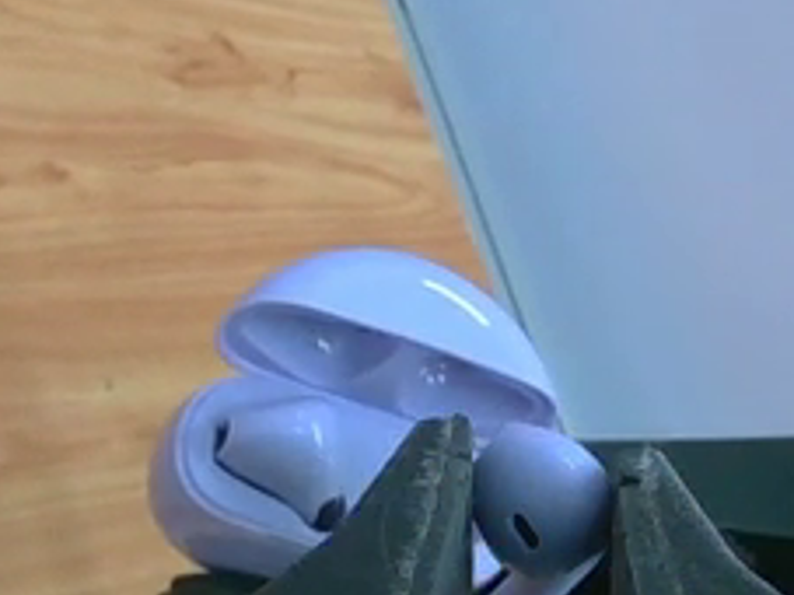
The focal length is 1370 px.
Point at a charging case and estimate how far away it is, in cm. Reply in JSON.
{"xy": [369, 330], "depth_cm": 17.4}
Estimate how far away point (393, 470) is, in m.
0.13
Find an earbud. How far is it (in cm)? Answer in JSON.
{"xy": [285, 449], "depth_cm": 17.1}
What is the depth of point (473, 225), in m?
0.82
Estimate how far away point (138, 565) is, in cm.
48.9
